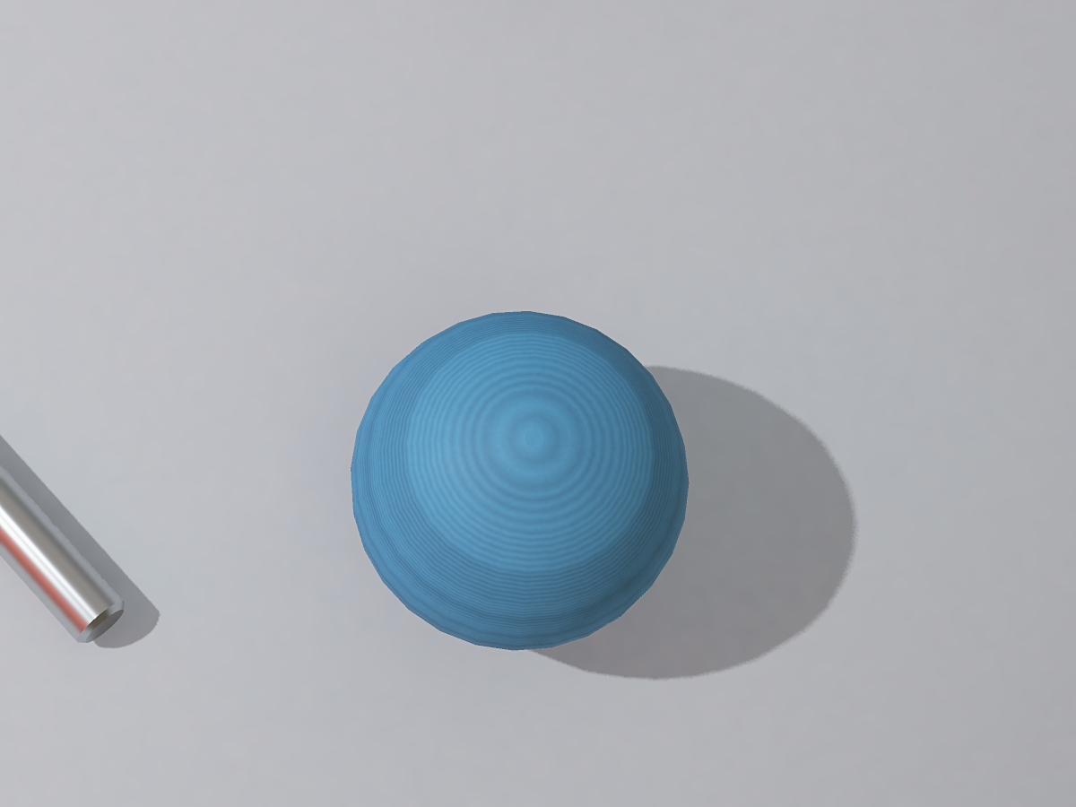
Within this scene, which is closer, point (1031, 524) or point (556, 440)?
point (556, 440)

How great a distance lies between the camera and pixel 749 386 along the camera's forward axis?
1.107ft

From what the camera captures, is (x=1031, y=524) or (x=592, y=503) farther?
(x=1031, y=524)

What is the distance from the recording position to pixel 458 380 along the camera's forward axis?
278mm

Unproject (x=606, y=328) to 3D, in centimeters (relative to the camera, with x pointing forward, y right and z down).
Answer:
(33.8, 1.3, -1.4)

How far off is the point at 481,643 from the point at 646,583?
0.029 metres

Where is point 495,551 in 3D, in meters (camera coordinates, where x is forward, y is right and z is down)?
(0.273, -0.007, 0.023)

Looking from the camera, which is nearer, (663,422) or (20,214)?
(663,422)

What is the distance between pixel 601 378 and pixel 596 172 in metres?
0.078

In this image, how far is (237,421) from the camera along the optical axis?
1.071 feet

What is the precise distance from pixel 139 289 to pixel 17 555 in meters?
0.056

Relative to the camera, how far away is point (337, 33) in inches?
13.75

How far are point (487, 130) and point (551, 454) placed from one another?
9.7cm

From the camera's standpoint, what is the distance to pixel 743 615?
325 mm

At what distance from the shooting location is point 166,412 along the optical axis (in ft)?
1.069

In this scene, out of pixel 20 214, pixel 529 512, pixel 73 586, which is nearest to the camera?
pixel 529 512

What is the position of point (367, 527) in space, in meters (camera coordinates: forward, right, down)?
(0.287, -0.028, 0.020)

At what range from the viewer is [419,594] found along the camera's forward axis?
0.283m

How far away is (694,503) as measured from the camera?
330 mm

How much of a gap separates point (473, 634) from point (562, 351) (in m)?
0.048

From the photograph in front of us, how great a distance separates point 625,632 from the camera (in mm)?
323

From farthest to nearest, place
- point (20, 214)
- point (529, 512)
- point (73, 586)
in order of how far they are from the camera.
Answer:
1. point (20, 214)
2. point (73, 586)
3. point (529, 512)

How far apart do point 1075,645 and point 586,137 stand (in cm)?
13.4
